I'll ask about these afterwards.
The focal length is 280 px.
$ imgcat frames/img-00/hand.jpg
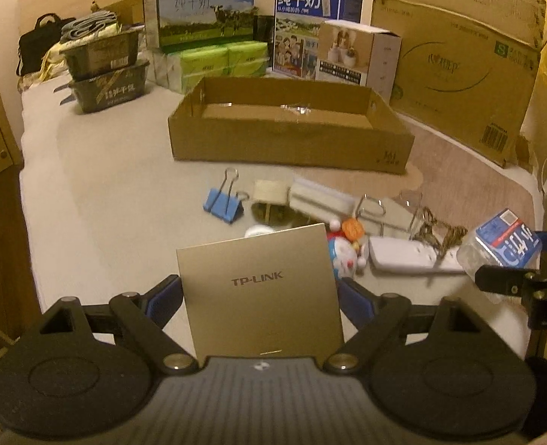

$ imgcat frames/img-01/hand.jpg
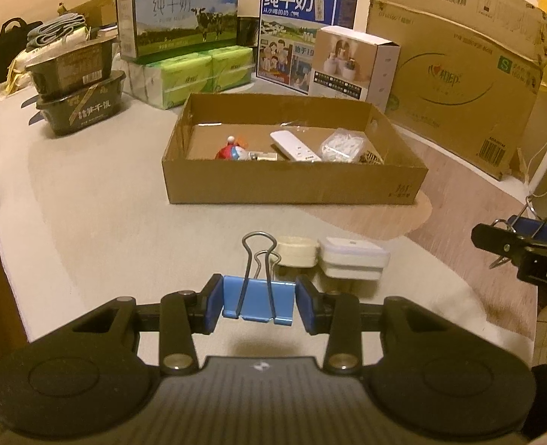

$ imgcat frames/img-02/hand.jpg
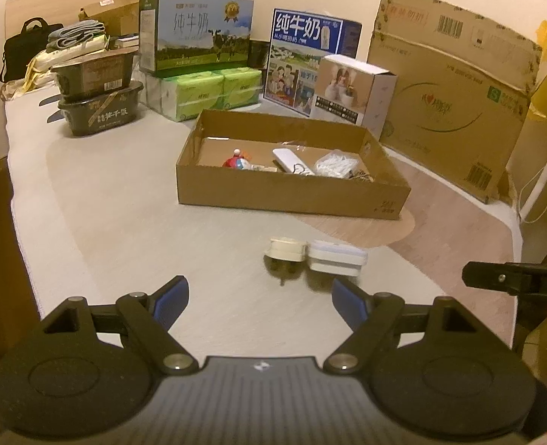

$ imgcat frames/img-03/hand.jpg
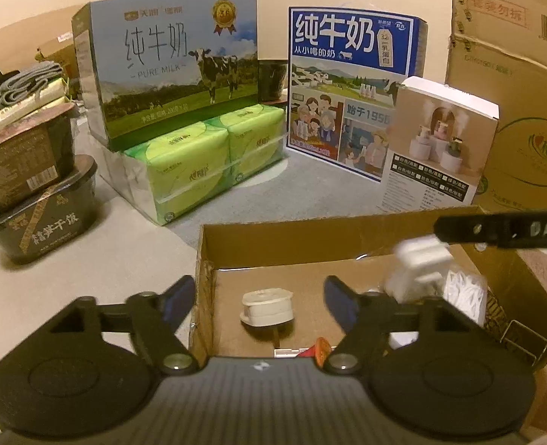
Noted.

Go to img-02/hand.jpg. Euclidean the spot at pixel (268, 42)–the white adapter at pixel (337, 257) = 67 cm
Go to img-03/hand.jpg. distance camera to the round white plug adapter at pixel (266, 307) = 21 cm
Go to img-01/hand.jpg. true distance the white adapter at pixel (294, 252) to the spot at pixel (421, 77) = 49 cm
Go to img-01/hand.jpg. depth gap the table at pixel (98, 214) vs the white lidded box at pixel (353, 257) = 7 cm
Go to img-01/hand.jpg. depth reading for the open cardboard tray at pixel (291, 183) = 32 cm
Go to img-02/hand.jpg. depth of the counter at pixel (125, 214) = 34 cm
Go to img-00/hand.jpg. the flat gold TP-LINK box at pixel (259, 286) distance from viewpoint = 14 cm
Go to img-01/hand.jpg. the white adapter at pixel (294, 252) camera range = 25 cm
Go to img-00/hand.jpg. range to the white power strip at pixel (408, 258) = 25 cm
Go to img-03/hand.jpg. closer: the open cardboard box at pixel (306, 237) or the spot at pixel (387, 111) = the open cardboard box at pixel (306, 237)
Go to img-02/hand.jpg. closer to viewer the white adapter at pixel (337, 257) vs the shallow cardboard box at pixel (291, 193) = the white adapter
